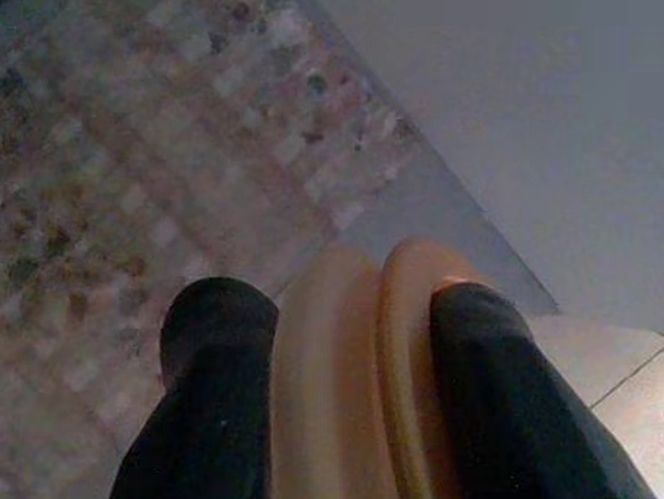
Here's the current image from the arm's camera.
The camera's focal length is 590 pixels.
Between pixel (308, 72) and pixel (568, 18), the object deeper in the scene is pixel (308, 72).
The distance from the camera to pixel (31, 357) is 66 cm.
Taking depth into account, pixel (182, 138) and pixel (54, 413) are 35 cm apart.
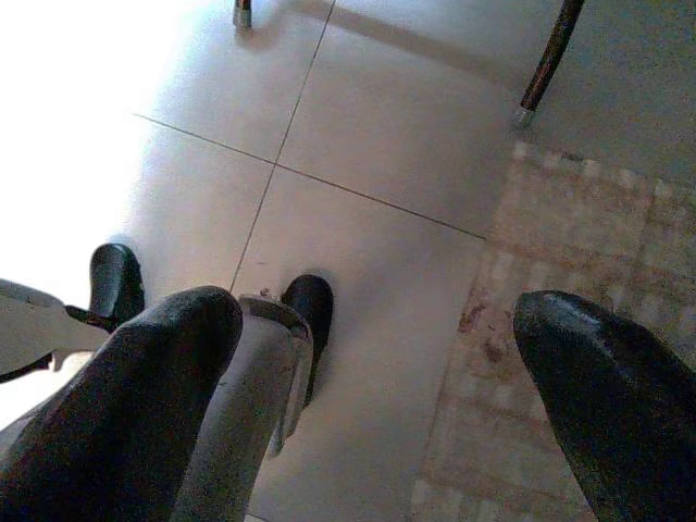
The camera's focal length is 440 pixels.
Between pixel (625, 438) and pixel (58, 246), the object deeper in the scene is pixel (58, 246).
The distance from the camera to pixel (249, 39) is 62 cm.
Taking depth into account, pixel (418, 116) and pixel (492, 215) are 17 cm apart.
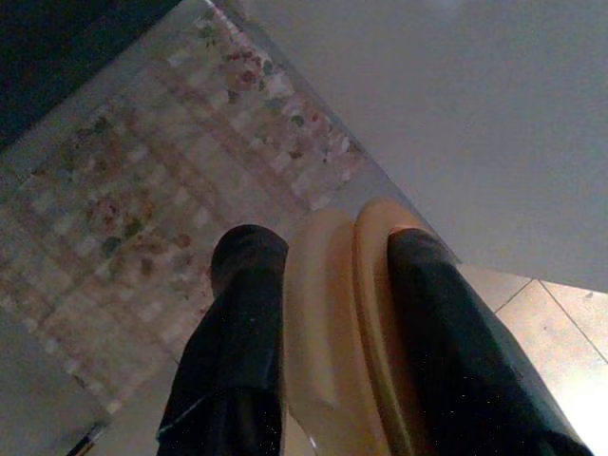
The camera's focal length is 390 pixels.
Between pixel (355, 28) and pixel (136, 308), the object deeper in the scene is pixel (136, 308).
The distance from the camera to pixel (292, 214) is 69 cm.
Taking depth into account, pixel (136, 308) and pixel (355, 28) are 58 cm apart.
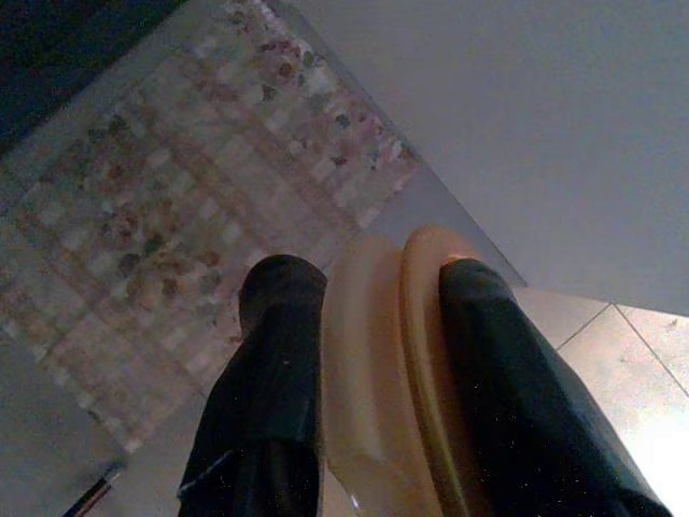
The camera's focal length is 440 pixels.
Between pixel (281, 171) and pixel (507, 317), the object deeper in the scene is pixel (281, 171).
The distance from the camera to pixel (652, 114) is 24 cm.
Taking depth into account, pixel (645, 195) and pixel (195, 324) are 61 cm apart.
